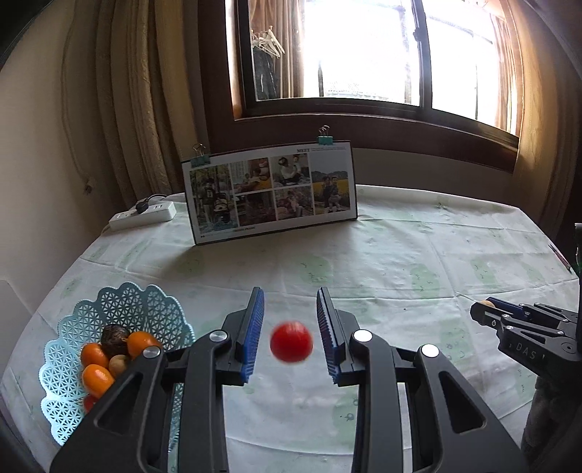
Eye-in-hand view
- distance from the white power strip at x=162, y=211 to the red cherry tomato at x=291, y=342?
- 17.8 inches
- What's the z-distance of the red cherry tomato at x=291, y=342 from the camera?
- 4.4 inches
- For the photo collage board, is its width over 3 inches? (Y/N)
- Y
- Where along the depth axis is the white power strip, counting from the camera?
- 17.4 inches
